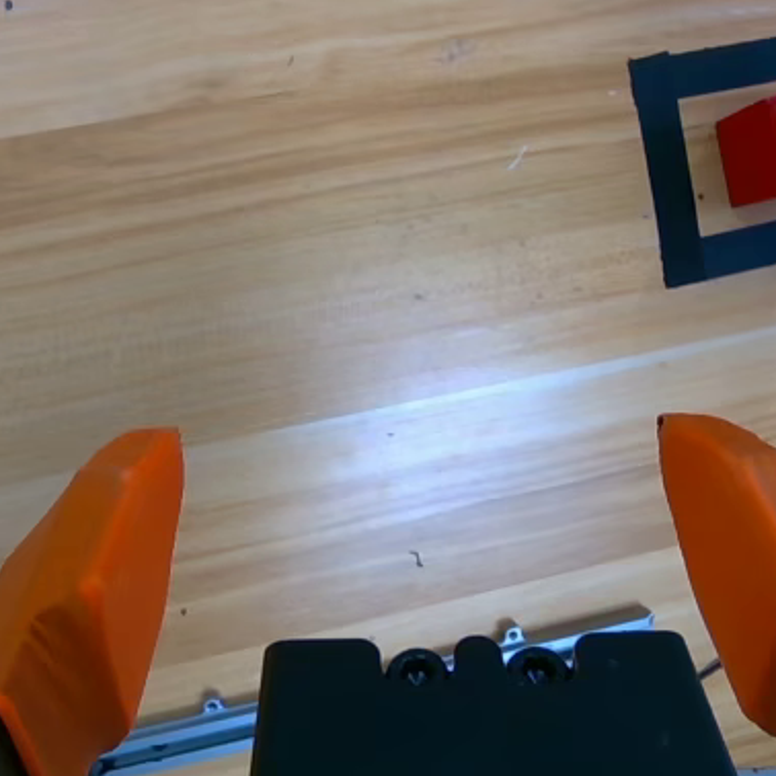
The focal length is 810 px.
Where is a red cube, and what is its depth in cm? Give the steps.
Pixel: (756, 148)
Opposite edges: (756, 104), (774, 197)
Apparent size = √((774 − 756)² + (197 − 104)²) = 95 px
Actual size ≈ 3.9 cm
Depth = focal length × actual size ÷ apparent size = 810 × 3.9 ÷ 95 = 33.3 cm
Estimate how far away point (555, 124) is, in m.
0.354
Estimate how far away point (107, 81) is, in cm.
33.0
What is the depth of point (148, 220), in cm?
33.5
